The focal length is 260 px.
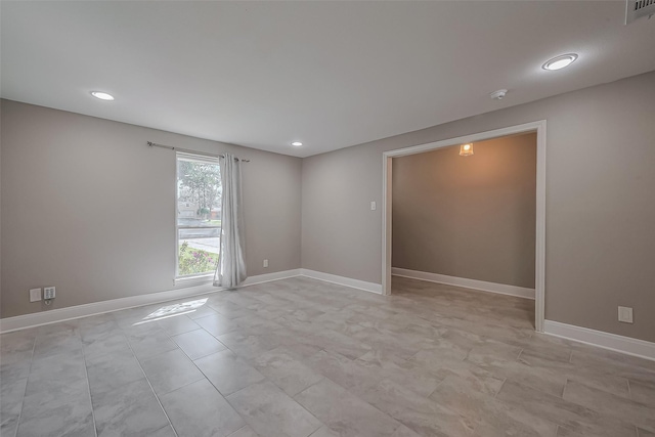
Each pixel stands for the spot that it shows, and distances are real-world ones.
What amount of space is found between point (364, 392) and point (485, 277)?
3.68 metres

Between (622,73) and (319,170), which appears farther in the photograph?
(319,170)

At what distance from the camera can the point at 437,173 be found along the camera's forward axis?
5242 millimetres

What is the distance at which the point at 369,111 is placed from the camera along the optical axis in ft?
10.6

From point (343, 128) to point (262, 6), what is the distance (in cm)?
235

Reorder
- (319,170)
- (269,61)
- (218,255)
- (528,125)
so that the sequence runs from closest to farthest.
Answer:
(269,61), (528,125), (218,255), (319,170)

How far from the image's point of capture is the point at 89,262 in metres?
3.37

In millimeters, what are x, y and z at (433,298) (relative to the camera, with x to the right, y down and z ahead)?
(1653, 1246, 4133)

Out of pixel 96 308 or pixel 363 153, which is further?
pixel 363 153

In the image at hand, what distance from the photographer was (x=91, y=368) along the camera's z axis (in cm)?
219

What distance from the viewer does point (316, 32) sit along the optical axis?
72.4 inches

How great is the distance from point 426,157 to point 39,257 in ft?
20.0

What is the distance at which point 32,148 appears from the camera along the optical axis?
3045 millimetres

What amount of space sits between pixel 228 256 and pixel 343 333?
101 inches

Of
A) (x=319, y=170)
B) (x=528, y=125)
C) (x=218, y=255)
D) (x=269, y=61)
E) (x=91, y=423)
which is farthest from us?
(x=319, y=170)

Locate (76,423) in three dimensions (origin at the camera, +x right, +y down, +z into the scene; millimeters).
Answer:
(-1531, 1247, 1613)

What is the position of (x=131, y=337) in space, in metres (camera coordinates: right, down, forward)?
(-2.04, 1.24, 2.76)

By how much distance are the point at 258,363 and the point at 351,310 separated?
159cm

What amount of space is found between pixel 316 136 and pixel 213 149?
179cm

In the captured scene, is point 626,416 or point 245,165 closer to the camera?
point 626,416

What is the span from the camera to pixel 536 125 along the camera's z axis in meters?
2.90

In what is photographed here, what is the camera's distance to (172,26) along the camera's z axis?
1781mm

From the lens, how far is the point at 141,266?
12.3 ft
